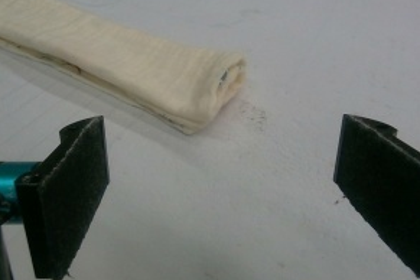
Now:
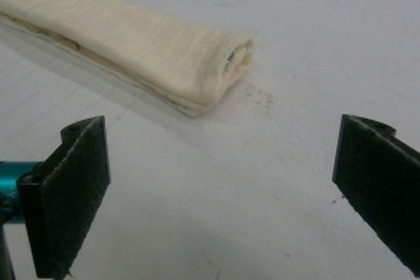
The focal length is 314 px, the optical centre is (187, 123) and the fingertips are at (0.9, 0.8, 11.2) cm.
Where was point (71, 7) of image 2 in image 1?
[73, 34]
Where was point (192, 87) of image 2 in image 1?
[188, 106]
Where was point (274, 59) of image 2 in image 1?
[267, 77]
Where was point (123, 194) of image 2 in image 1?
[122, 209]
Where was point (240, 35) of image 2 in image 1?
[232, 55]
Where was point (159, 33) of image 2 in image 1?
[156, 56]
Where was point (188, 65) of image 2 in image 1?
[184, 85]
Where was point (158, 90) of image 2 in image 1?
[155, 110]
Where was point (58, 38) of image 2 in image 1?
[60, 63]
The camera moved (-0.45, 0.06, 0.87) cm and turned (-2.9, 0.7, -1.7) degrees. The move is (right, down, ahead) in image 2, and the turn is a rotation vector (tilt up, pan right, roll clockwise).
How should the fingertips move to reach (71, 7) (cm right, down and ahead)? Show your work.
Same point in image 1: (73, 34)
Lens distortion: small
Corrected for the turn = (73, 34) rotated by (2.9, -0.7, 1.7) degrees = (70, 13)
Parallax in y = 13 − 7 = 6 px, too small to triangulate
Depth by eye ≈ 23.4 cm
Right of the camera = (x − centre x) × depth ÷ focal length = (71 − 187) × 23.4 ÷ 314 = -8.6 cm
Down from the camera = (y − centre y) × depth ÷ focal length = (7 − 123) × 23.4 ÷ 314 = -8.6 cm
Offset = (right, down, depth) − fingertips = (-8.6, -8.6, 23.4) − (0.9, 0.8, 11.2) = (-9.5, -9.4, 12.2) cm
Between the fingers? no
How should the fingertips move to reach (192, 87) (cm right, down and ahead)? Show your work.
Same point in image 1: (188, 106)
Lens distortion: small
Corrected for the turn = (188, 106) rotated by (2.9, -0.7, 1.7) degrees = (185, 90)
Parallax in x = 185 − 192 = -7 px, too small to triangulate
Depth by eye ≈ 18.5 cm
Right of the camera = (x − centre x) × depth ÷ focal length = (192 − 187) × 18.5 ÷ 314 = 0.3 cm
Down from the camera = (y − centre y) × depth ÷ focal length = (87 − 123) × 18.5 ÷ 314 = -2.1 cm
Offset = (right, down, depth) − fingertips = (0.3, -2.1, 18.5) − (0.9, 0.8, 11.2) = (-0.6, -2.9, 7.3) cm
Between the fingers? no
